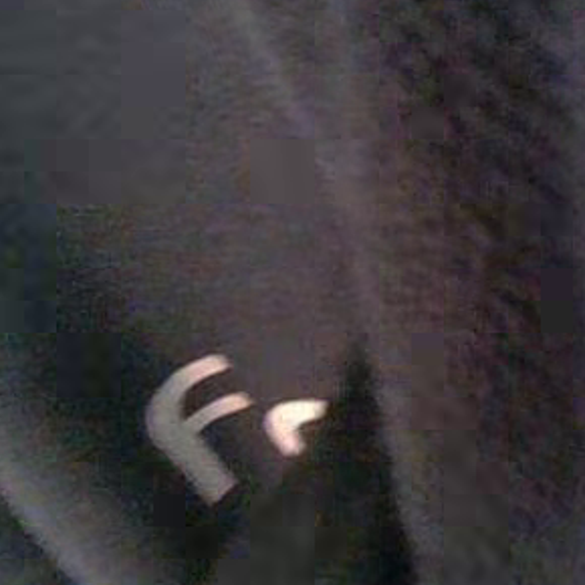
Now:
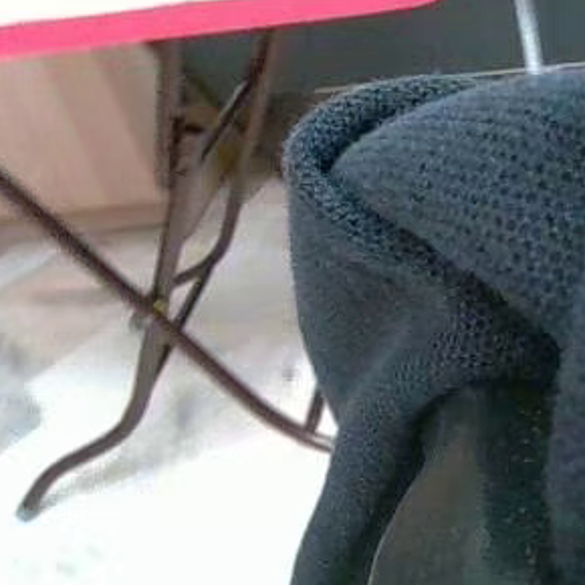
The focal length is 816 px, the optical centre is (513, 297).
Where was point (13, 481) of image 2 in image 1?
out of view
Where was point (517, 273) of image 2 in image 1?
moved
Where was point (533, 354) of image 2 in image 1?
moved
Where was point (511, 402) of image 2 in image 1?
moved
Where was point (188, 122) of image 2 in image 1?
out of view
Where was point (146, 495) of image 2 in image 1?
out of view
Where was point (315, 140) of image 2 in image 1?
moved
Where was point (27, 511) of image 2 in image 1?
out of view
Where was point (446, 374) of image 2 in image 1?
moved
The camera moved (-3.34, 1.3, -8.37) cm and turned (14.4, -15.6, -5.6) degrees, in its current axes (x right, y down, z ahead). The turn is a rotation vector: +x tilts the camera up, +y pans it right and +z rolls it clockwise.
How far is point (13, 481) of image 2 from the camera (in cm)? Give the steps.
Same point in image 1: out of view, so can't triangulate
Depth: about 110.0 cm
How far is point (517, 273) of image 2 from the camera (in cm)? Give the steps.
Same point in image 1: it moved, so can't triangulate
Depth: about 6.3 cm
